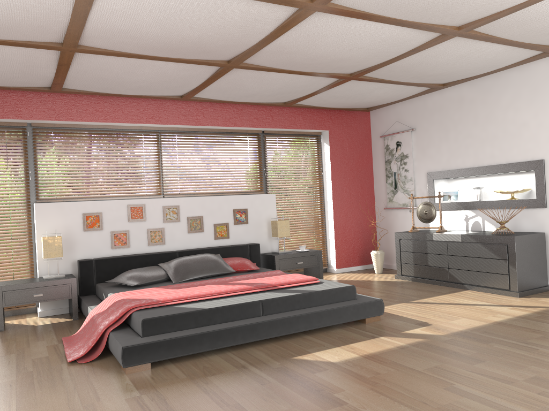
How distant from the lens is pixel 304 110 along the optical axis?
6.78m

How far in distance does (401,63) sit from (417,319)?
2428 mm

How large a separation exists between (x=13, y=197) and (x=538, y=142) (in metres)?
5.68

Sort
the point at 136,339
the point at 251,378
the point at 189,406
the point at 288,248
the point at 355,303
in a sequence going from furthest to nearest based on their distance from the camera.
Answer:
the point at 288,248
the point at 355,303
the point at 136,339
the point at 251,378
the point at 189,406

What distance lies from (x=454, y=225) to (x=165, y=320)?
4119 mm

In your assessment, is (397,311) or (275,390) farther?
(397,311)

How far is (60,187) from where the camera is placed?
540cm

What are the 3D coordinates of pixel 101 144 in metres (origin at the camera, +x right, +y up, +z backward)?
(-2.07, 0.73, -5.67)

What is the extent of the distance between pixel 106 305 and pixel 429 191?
14.2 ft

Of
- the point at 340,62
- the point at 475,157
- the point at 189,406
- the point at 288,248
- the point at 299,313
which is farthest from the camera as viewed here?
the point at 288,248

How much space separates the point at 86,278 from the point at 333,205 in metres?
3.54

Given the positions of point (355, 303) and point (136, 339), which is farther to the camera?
point (355, 303)

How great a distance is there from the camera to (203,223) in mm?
5900

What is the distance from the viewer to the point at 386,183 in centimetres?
707

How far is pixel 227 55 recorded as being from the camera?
4.17 metres

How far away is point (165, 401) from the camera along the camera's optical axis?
2593 mm

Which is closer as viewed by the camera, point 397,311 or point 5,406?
point 5,406

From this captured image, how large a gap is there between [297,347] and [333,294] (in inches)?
28.1

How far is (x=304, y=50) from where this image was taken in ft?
13.2

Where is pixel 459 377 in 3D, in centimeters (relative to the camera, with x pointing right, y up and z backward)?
(106, -98, -271)

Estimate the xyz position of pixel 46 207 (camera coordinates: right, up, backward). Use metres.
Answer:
(-2.42, -0.03, -5.06)

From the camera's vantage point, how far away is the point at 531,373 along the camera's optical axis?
8.88ft

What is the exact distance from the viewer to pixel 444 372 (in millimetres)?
2796
